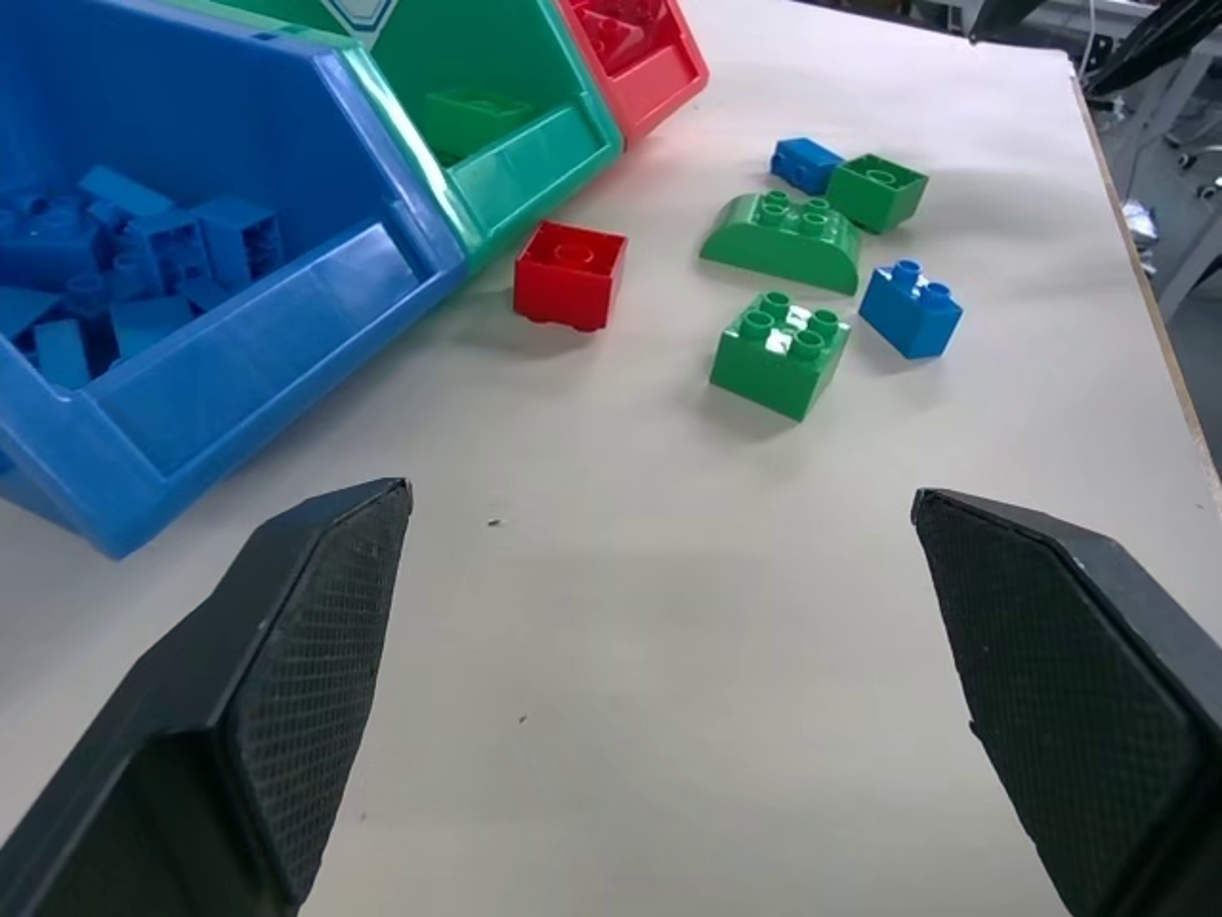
To grasp the red block at <569, 266>, the gripper must open about 3 cm.
A grasp on the green block at <778, 354> requires a jaw opening of about 3 cm.
Between the green block at <778, 354> and the small blue block at <909, 310>, the one more in the foreground is the green block.
